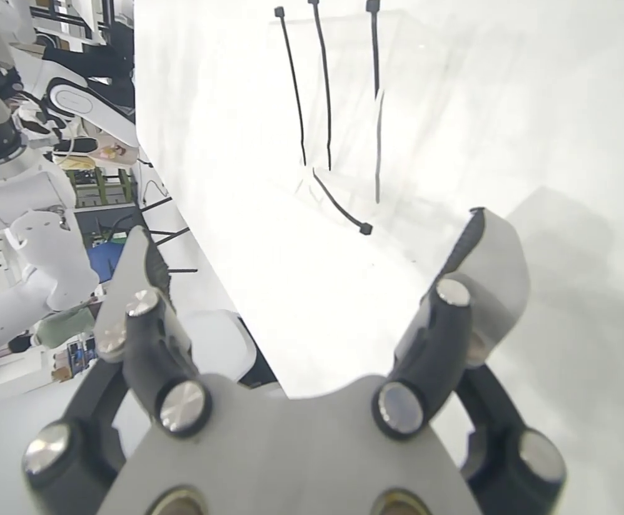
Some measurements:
> Does the camera see the table at pixel x=222, y=86 from a shorter distance than pixel x=95, y=102? Return a boolean.
true
> How far is pixel x=167, y=117 from me, looking through this camera? Tell me briefly.
In camera coordinates, pixel x=167, y=117 has a depth of 423 millimeters.
> Please report the distance between the lens and pixel x=380, y=345. Tell me briefly.
From where the picture was taken, pixel x=380, y=345 is about 197 millimeters away.
> What depth would a depth sensor at the camera report for pixel x=57, y=82? Tell me briefly.
Pixel x=57, y=82 is at a depth of 1207 millimeters.
